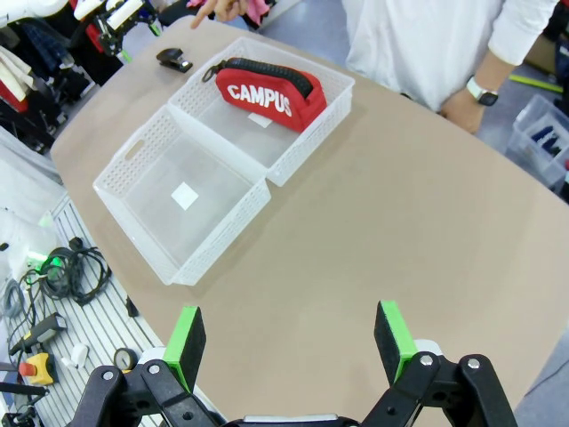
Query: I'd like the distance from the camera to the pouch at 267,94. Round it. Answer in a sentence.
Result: The camera is 54 centimeters from the pouch at 267,94.
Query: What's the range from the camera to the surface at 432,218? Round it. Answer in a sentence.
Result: The depth is 45 centimeters.
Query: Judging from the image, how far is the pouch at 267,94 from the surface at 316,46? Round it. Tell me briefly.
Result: 170 centimeters or so.
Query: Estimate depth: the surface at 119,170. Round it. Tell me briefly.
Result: Maybe 57 centimeters.
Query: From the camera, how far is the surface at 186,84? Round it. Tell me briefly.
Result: Depth: 58 centimeters.
